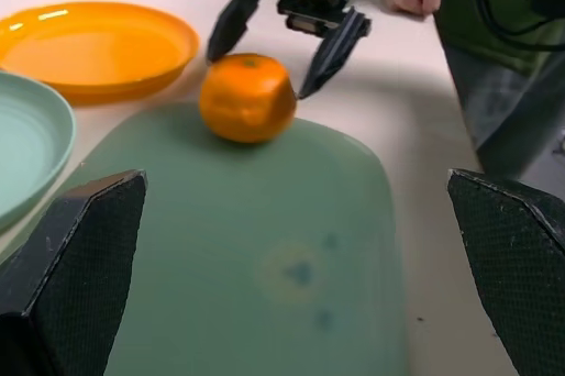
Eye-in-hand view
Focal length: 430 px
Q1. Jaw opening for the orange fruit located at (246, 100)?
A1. 2.7 inches.

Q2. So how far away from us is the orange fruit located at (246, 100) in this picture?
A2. 11.3 inches.

